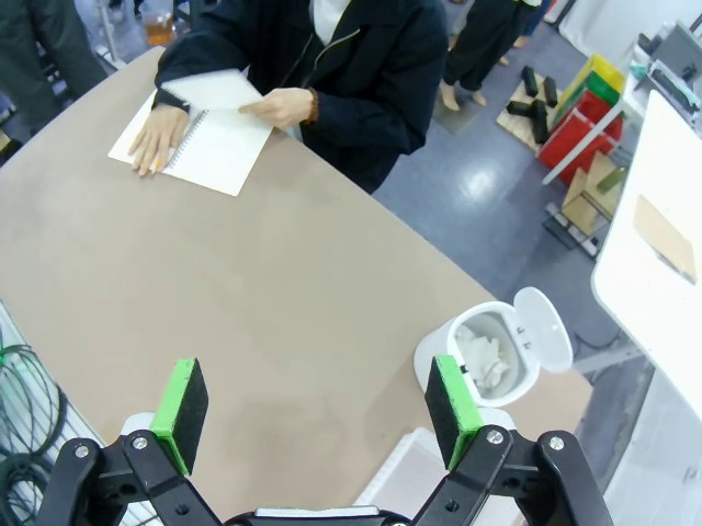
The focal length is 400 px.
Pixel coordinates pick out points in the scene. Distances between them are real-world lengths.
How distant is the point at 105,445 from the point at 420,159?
1.75 metres

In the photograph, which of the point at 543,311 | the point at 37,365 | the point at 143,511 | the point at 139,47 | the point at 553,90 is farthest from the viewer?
the point at 553,90

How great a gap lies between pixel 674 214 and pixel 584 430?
1.09m

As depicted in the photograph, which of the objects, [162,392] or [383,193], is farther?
[383,193]

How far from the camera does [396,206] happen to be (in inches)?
68.50

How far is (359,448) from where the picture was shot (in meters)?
0.54

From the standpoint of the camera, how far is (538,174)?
2.00m

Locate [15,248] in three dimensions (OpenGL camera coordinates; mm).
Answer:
(-612, 46, -539)

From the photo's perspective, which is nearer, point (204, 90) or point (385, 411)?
point (385, 411)

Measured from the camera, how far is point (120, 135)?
65.1cm

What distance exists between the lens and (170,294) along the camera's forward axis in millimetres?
572

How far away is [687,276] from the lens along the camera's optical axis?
81.6 centimetres

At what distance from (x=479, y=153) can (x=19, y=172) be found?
1.97 metres

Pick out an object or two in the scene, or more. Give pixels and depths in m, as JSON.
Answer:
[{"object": "bin", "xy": [483, 359], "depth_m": 0.565}, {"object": "notebook", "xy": [221, 148], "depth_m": 0.675}]

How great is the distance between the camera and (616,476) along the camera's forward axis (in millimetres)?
1345

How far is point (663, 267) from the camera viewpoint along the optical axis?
801 mm

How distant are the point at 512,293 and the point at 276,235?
1.37m

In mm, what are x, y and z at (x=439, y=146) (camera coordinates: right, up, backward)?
(443, 643, -1914)
